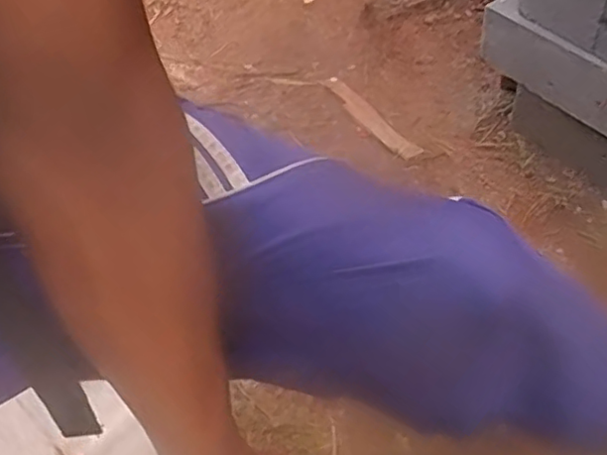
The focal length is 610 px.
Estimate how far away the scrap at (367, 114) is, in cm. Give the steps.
Opposite edges: (325, 81), (416, 158)
True span ≈ 21.4 cm
Span in pixels = sqrt((416 - 325)^2 + (158 - 81)^2) = 119 px
Depth = focal length * true span / span in pixels = 610 * 21.4 / 119 = 109.7 cm
